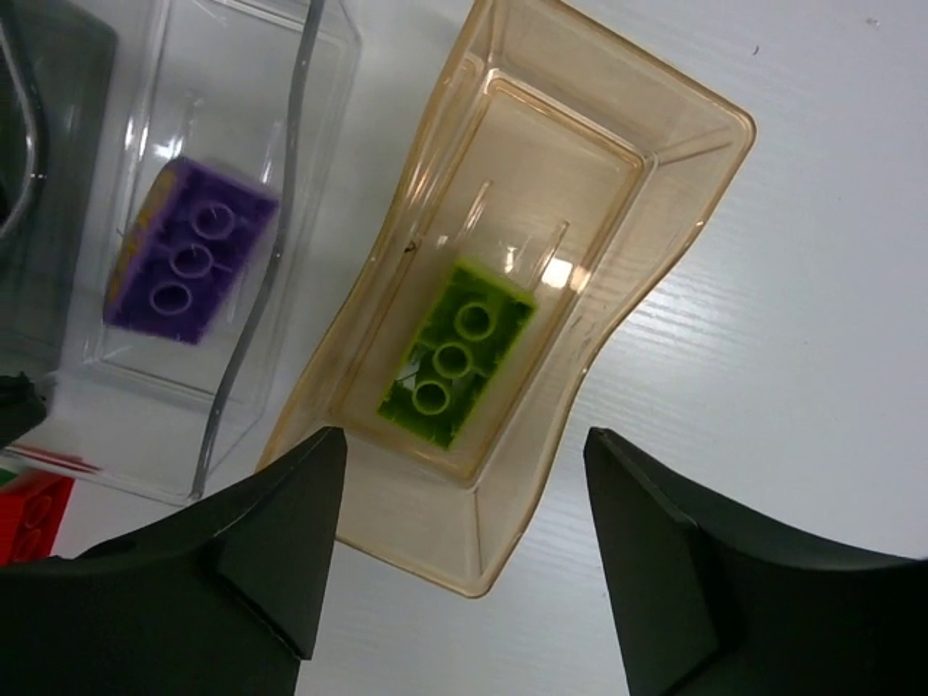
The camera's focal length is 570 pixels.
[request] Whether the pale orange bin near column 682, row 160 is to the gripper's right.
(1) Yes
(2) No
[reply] (1)
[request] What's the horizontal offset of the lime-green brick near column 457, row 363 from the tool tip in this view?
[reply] Left: 3 millimetres.
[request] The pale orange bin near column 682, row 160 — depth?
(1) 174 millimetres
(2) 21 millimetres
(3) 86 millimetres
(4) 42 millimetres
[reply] (1)
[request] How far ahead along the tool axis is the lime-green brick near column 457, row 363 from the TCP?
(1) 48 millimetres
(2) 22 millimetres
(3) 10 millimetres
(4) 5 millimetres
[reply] (1)
